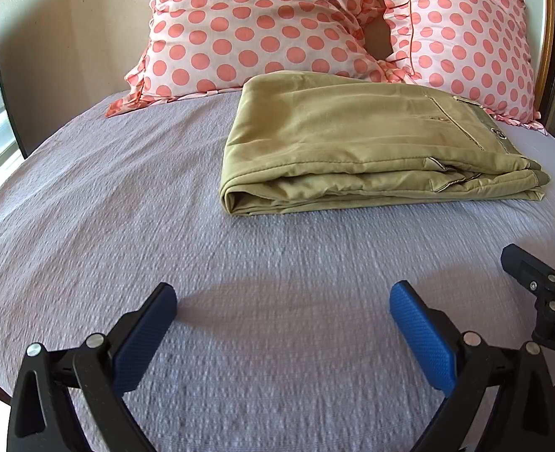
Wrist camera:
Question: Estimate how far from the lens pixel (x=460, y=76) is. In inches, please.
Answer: 12in

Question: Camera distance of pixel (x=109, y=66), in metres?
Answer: 0.45m

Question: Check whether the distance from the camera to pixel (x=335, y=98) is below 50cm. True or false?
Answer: True

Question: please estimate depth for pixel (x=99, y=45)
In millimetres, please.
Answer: 399mm

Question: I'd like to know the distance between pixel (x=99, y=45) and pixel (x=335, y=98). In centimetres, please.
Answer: 61cm

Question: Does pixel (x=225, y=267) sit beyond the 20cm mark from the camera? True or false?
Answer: False

